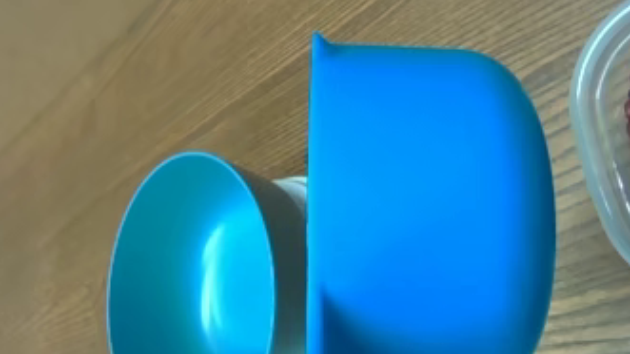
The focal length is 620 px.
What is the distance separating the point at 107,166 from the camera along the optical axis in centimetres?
64.7

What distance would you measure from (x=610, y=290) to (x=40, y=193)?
67.1 cm

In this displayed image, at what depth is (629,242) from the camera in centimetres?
21.4

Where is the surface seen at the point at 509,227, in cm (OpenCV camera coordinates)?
(3.1, 0.8, 9.8)

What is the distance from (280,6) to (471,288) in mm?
412

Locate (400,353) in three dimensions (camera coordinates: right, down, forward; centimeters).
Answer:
(1.4, 2.8, 9.8)

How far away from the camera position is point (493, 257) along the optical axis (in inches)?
3.83

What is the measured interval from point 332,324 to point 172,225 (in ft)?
1.090

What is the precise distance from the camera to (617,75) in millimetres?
236

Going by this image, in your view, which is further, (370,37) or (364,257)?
(370,37)

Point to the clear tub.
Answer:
[602, 141]

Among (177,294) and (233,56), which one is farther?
(233,56)

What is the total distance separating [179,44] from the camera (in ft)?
1.892

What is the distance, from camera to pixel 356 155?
99mm

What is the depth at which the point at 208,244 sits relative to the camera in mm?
423

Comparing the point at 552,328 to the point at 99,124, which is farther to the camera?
the point at 99,124

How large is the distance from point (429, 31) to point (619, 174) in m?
0.178

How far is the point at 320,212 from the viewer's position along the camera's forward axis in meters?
0.096
